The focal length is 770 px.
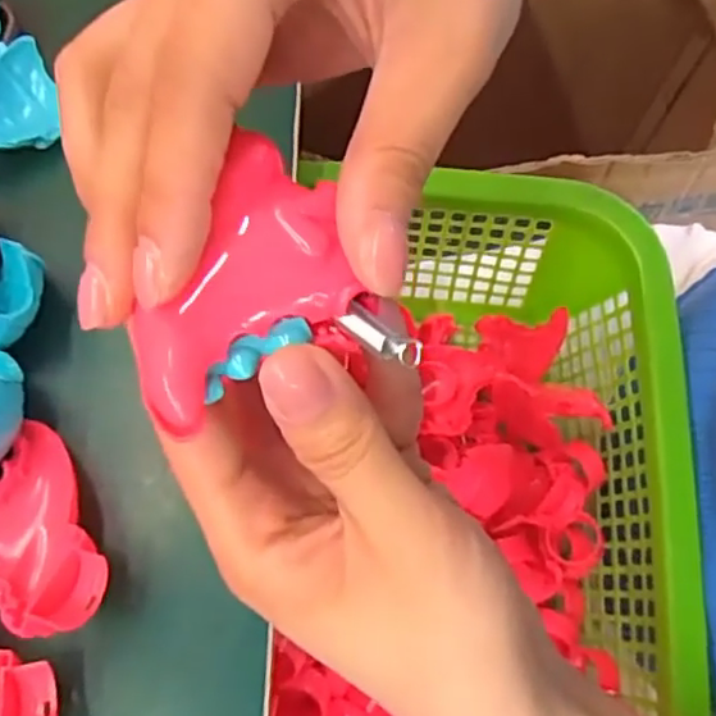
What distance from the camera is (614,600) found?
0.355 metres

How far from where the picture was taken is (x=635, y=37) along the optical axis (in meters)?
0.851

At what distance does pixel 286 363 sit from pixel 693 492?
22.3cm

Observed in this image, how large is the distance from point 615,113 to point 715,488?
0.751 meters

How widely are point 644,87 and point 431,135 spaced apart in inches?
34.16

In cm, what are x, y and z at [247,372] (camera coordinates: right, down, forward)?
(-2.4, 0.3, 16.7)

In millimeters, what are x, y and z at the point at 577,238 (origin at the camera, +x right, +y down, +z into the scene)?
(106, -58, 376)

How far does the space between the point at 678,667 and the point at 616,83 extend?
2.536 ft

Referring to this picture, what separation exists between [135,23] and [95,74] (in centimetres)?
1.4

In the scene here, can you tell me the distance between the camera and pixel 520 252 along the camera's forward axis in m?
0.396

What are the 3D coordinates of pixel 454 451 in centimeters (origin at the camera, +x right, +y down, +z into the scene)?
(5.0, 4.8, 40.1)

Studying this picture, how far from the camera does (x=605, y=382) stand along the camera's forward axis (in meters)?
0.377

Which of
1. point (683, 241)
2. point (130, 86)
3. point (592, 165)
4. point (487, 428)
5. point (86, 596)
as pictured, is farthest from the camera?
point (592, 165)

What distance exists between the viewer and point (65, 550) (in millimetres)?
230

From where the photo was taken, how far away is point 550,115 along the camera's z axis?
37.58 inches

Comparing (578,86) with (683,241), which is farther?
(578,86)

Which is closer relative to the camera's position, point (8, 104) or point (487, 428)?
point (8, 104)

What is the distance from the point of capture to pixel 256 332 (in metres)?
0.164

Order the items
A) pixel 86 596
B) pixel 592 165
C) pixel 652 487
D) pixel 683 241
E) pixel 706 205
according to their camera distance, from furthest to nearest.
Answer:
1. pixel 706 205
2. pixel 592 165
3. pixel 683 241
4. pixel 652 487
5. pixel 86 596

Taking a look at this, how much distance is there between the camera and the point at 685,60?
34.08 inches

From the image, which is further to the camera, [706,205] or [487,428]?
[706,205]

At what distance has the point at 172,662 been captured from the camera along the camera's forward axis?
0.257 meters
